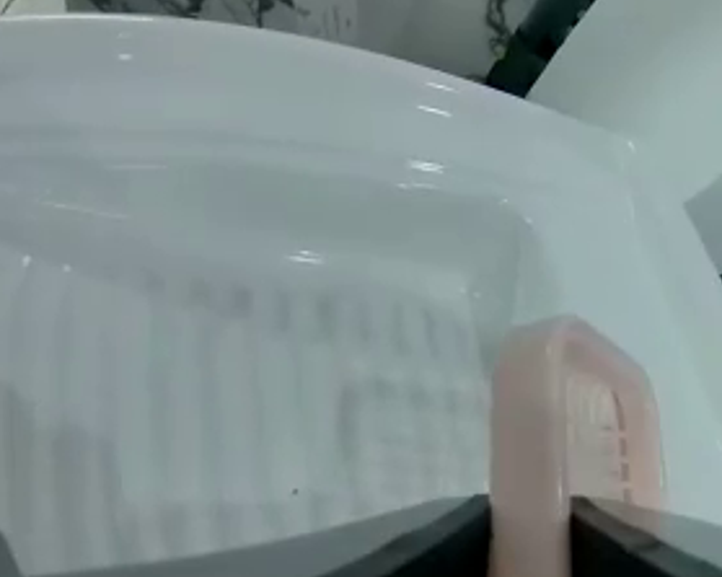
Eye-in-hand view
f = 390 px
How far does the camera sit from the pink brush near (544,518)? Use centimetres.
8.4 centimetres
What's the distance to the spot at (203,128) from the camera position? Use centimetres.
16.0 centimetres
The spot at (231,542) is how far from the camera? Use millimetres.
130 millimetres
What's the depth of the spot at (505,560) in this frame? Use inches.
3.4 inches
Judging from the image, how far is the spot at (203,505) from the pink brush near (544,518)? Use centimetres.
11.5 centimetres
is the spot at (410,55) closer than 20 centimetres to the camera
No
